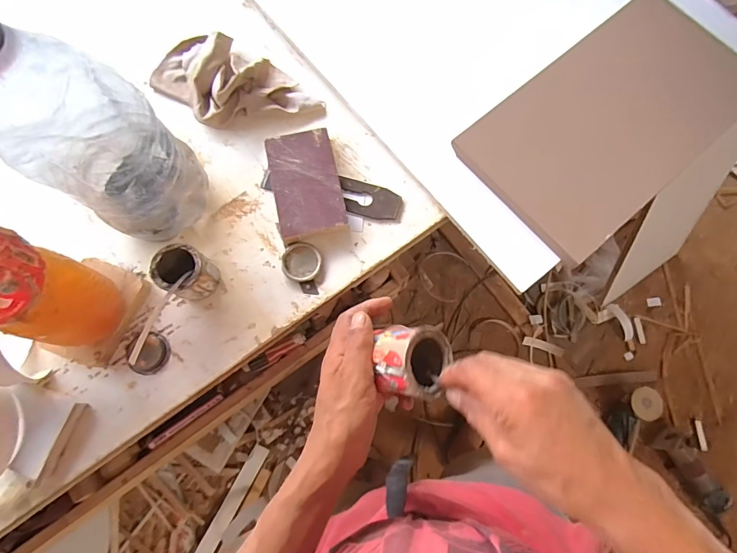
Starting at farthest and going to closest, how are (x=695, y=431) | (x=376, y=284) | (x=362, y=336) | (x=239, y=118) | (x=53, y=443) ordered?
1. (x=695, y=431)
2. (x=376, y=284)
3. (x=239, y=118)
4. (x=53, y=443)
5. (x=362, y=336)

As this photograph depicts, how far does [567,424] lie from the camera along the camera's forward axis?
23.6 centimetres

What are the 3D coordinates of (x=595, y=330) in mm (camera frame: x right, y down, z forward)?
(684, 163, 1250)

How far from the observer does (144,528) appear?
110.0 centimetres

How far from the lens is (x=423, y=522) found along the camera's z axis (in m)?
0.337

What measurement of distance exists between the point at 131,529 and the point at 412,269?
1032 millimetres

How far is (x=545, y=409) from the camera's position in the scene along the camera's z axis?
240 mm

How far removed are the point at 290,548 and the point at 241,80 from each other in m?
0.497

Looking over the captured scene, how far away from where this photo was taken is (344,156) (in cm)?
53.8

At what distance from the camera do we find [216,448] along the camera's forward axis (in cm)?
110.6

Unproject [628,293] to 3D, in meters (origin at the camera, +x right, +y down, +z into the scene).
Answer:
(0.808, 0.053, 1.287)

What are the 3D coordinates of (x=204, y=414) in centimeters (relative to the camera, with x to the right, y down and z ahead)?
(-25.4, 21.4, 65.3)

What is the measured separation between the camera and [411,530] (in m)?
0.319

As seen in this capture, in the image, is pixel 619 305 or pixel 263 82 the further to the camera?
pixel 619 305

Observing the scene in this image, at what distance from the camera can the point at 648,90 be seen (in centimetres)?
53.3

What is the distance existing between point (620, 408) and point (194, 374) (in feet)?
3.773

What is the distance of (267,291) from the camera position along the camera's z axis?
0.494m

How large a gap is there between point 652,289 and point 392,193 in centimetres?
116.2

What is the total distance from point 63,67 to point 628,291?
1.431 meters

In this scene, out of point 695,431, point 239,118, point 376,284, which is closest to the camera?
point 239,118

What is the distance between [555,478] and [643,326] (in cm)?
127.2

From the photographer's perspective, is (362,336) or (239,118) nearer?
(362,336)

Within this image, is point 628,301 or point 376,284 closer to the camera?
point 376,284
